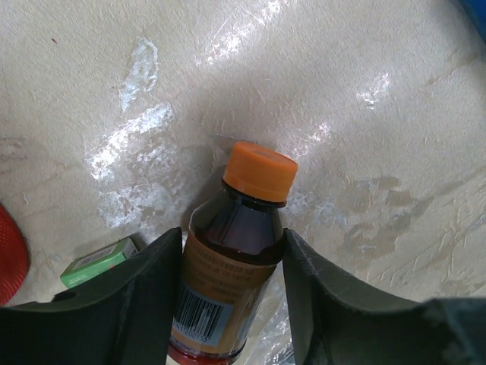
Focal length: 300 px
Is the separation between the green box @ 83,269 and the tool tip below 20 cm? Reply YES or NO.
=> YES.
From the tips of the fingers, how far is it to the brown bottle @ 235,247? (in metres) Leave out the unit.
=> 0.031
